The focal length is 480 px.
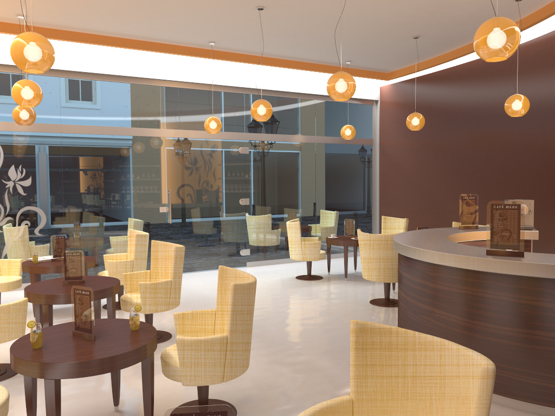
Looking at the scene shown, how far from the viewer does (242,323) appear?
10.5 ft

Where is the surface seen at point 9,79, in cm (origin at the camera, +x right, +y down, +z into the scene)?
(-414, -199, 742)

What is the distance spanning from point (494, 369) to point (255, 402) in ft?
7.79

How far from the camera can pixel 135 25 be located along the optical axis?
7075 mm

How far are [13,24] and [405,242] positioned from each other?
6.35 metres

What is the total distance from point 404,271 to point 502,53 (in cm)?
206

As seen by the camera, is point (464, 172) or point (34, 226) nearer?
point (34, 226)

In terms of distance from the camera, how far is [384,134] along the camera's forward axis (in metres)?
10.7

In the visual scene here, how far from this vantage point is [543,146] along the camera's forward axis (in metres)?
7.09

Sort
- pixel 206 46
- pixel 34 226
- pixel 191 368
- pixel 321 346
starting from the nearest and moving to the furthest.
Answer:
pixel 191 368, pixel 321 346, pixel 34 226, pixel 206 46

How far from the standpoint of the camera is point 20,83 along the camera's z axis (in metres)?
5.01

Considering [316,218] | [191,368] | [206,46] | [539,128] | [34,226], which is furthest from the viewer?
[316,218]

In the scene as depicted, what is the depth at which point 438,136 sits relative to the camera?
9321 mm

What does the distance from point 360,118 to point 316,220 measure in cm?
249

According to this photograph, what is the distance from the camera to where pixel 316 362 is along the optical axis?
4.45 meters

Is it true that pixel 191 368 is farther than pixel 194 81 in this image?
No

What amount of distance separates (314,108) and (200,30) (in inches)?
136

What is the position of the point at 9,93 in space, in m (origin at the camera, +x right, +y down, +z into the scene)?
(-4.14, -1.76, 7.43)

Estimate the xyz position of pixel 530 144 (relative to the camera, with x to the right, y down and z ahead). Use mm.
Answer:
(3866, -965, 7348)

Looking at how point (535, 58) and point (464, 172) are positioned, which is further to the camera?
point (464, 172)

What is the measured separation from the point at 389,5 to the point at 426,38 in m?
1.76

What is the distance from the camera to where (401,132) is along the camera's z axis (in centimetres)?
1026

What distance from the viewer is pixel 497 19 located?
3.21 metres
